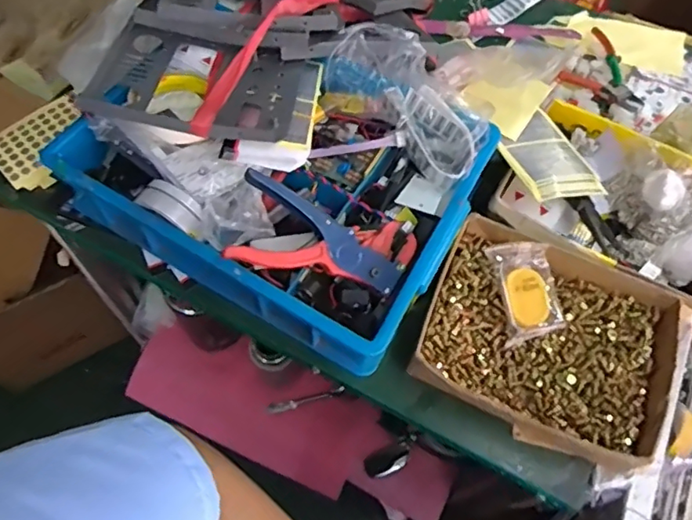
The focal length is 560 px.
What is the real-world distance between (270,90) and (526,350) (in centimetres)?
36.1

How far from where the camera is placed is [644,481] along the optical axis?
50.2 cm

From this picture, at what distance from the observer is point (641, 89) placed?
727mm

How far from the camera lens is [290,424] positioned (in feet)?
2.948

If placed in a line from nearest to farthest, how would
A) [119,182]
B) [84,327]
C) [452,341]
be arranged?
1. [452,341]
2. [119,182]
3. [84,327]

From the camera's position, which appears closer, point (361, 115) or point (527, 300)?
point (527, 300)

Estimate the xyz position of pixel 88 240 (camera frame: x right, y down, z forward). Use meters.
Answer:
(-0.287, -0.022, 0.617)

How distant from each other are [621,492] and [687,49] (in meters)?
0.610

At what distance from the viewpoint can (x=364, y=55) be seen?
0.596 metres

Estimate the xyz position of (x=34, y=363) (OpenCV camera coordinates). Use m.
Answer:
(-0.666, 0.220, 1.192)

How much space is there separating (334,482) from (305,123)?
56.9 cm

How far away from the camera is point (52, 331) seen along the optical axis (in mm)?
1151

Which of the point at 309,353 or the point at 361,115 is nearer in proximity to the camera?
the point at 309,353

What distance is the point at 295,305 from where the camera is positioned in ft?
1.561

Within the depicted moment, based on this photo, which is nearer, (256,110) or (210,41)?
(256,110)

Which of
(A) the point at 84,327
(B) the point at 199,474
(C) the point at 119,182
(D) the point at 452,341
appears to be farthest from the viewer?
(A) the point at 84,327

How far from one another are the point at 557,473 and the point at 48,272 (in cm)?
91.6

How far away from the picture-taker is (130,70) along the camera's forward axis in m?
0.584

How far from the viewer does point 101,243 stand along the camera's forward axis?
2.028 feet

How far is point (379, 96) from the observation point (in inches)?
22.59

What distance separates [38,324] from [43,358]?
139 millimetres

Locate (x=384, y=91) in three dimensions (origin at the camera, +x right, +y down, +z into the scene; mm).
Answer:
(39, -171, 560)

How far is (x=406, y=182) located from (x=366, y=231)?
3.49 inches
